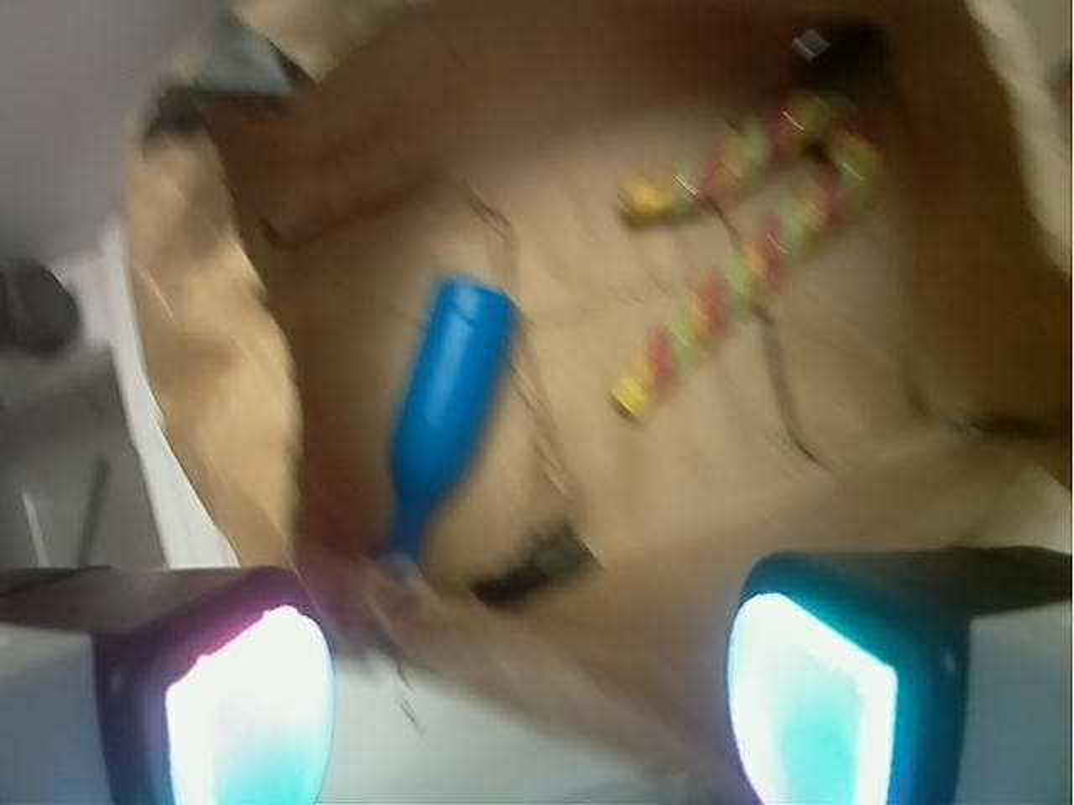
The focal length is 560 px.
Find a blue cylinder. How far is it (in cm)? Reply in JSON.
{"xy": [460, 364], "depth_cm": 22.3}
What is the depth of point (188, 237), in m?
0.13
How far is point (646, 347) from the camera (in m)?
0.24
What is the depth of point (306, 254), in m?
0.25
